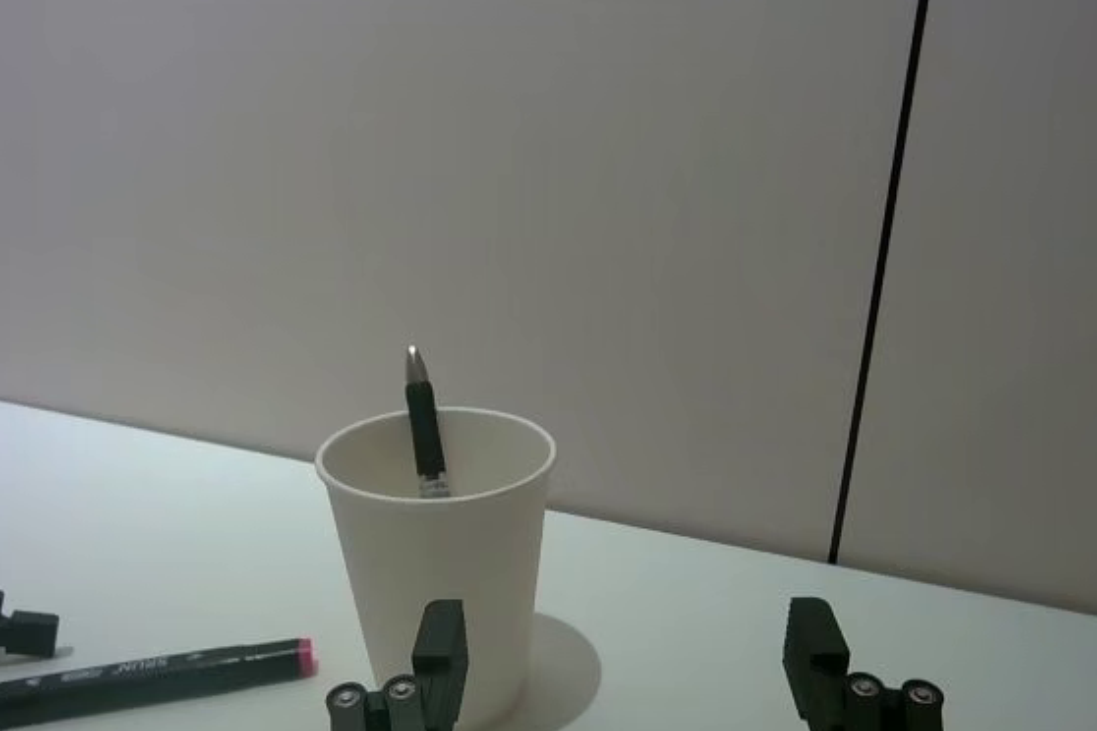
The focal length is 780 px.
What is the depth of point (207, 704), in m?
0.32
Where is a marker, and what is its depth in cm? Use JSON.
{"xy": [144, 682], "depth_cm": 31.9}
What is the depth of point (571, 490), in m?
0.49
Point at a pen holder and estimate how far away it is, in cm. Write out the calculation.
Pixel: (466, 547)
Endpoints: (344, 554), (535, 579)
Apparent size = √((535 − 344)² + (579 − 554)²) = 193 px
Physical size ≈ 7.1 cm
Distance from the camera = focal length × physical size / apparent size = 780 × 7.1 / 193 = 28.7 cm
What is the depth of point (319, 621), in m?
0.38
